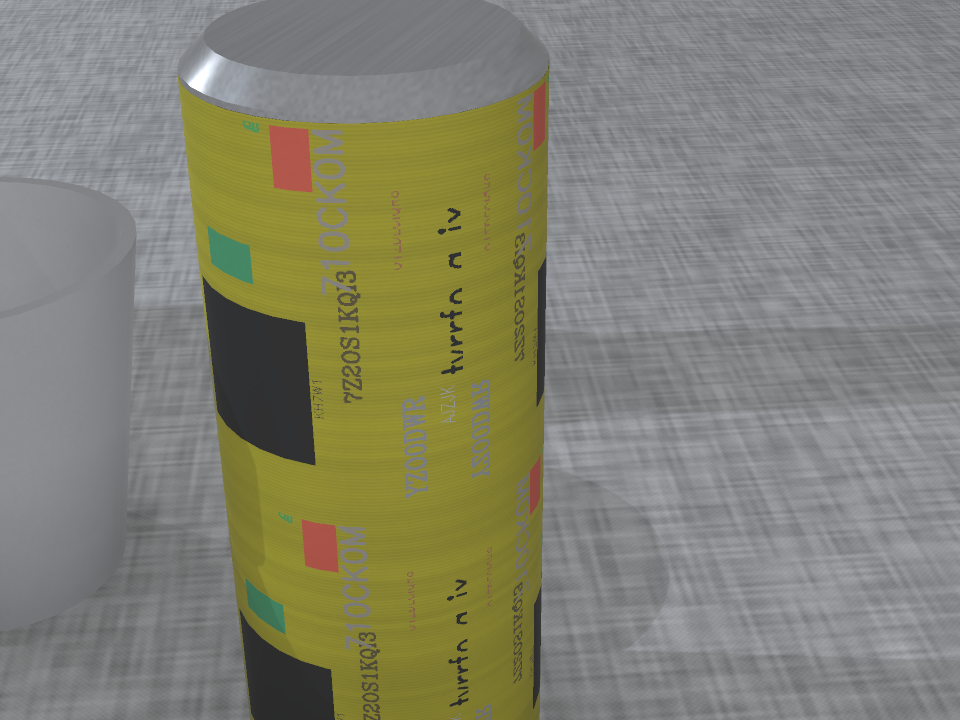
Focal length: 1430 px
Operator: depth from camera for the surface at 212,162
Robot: 19.5cm
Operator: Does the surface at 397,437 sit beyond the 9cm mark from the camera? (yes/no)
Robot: Yes
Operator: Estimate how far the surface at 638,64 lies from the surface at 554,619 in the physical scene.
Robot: 39.0cm
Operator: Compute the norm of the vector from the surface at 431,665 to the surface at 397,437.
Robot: 4.3cm
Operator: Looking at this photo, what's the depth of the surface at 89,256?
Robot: 31.1cm
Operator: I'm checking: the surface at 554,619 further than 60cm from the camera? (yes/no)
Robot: No
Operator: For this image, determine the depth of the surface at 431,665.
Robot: 22.8cm
